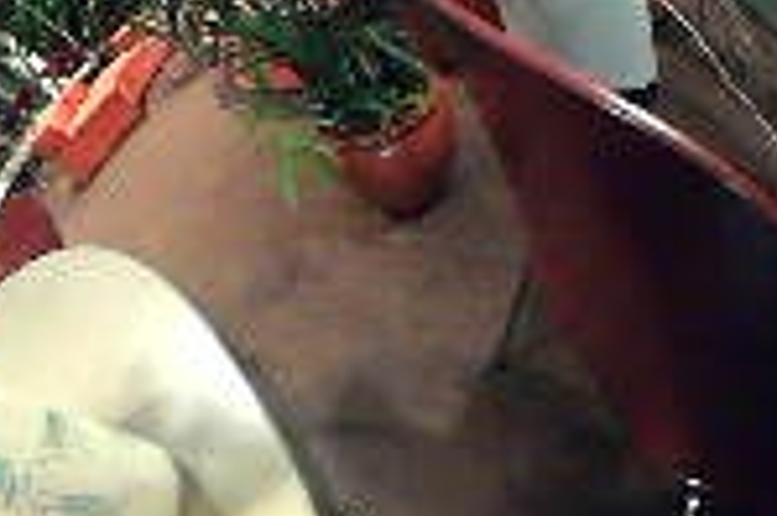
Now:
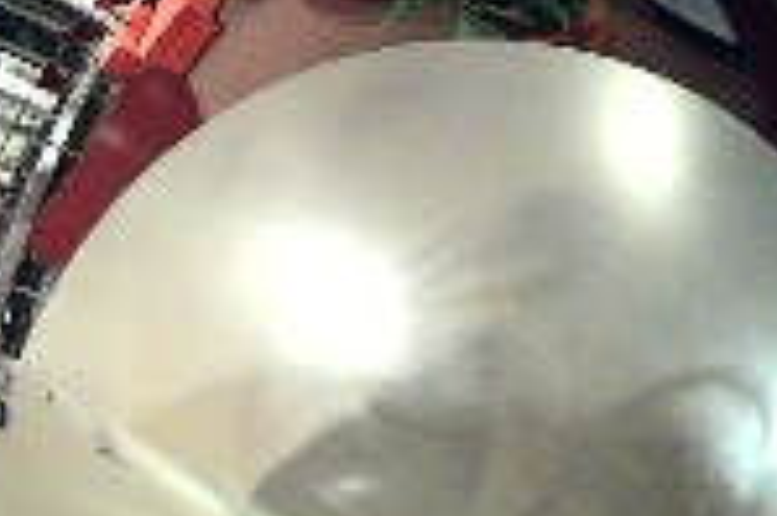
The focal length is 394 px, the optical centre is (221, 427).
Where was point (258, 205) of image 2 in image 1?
out of view
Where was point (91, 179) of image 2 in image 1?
out of view
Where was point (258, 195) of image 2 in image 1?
[1, 339]
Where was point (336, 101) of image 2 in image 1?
[41, 278]
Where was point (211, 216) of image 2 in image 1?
out of view
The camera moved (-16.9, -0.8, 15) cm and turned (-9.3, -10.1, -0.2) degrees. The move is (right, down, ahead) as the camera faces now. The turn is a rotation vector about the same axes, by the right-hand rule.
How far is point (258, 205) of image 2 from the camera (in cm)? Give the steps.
Same point in image 1: out of view, so can't triangulate
Estimated depth ≈ 20.5 cm
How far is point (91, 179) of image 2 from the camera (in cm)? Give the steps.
Same point in image 1: out of view, so can't triangulate
Estimated depth ≈ 63.6 cm
